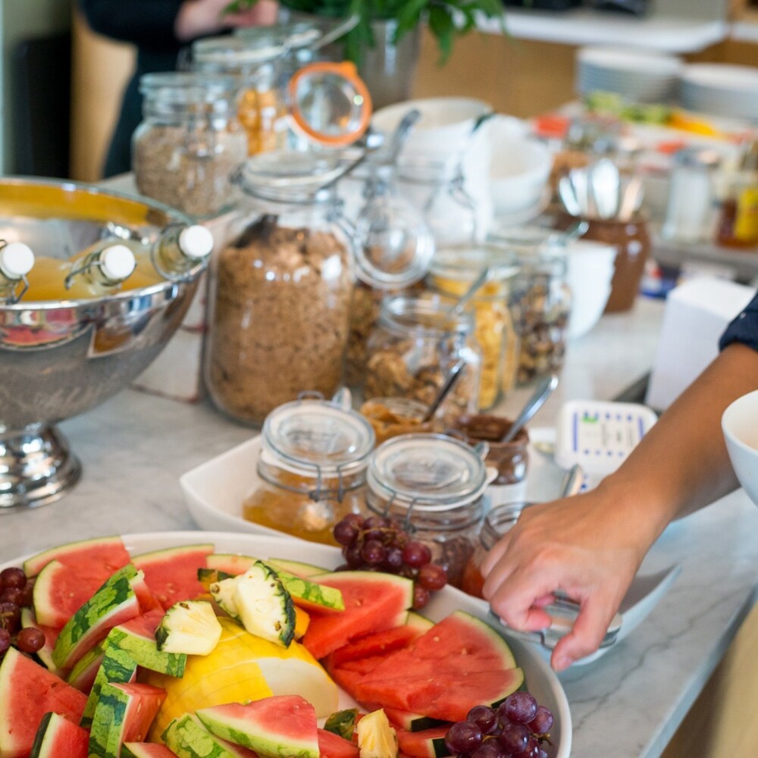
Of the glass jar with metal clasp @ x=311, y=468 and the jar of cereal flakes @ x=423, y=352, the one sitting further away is the jar of cereal flakes.
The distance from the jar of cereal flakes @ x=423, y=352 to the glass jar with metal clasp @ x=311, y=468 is twenty-five centimetres.
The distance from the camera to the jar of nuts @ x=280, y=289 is one hundred forty-three centimetres.
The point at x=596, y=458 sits one hundred forty-one centimetres from the camera.
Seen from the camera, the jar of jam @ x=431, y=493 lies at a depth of one hundred twenty centimetres.
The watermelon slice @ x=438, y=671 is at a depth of one hundred nine centimetres.
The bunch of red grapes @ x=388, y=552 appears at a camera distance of one hundred fifteen centimetres.
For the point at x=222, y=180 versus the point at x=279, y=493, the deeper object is the point at x=222, y=180.
